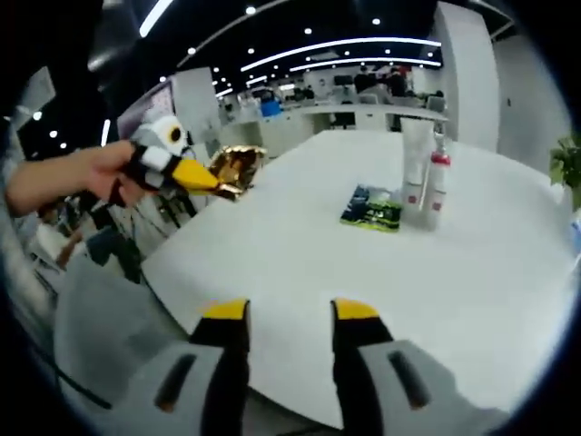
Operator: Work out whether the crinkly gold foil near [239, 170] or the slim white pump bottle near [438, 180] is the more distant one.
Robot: The slim white pump bottle.
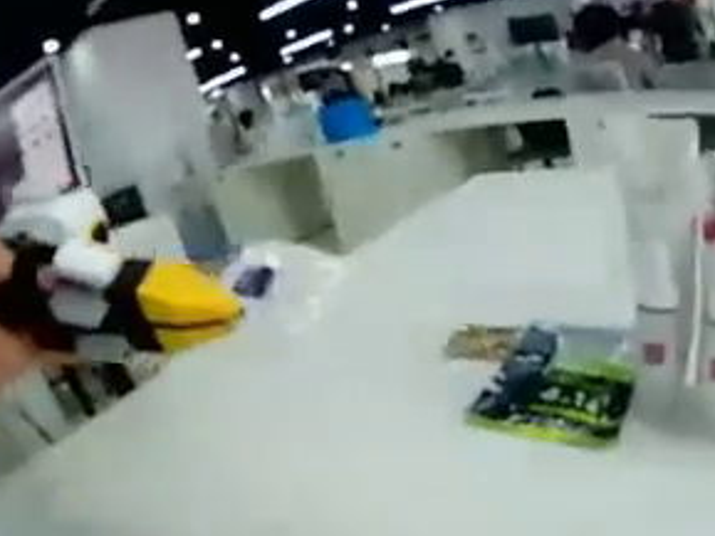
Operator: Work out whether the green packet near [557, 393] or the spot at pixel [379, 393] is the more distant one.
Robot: The spot at pixel [379, 393].
